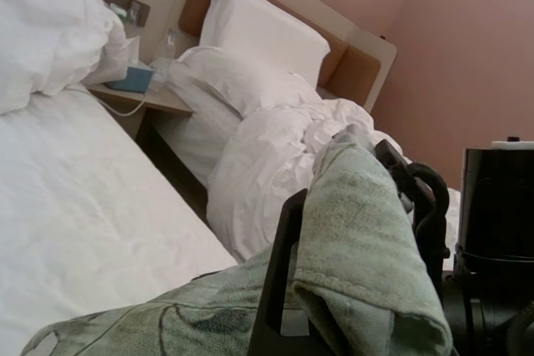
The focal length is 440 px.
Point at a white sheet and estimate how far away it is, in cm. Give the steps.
Pixel: (196, 135)
Edges: (169, 147), (216, 96)
Size in pixels = sqrt((216 - 169)**2 + (147 - 96)**2) = 69 px
Actual size ~ 27.0 cm
Distance from the camera = focal length * actual size / size in pixels = 440 * 27.0 / 69 = 172.2 cm
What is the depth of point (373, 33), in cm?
240.2
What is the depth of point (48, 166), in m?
0.729
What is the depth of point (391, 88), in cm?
249.2
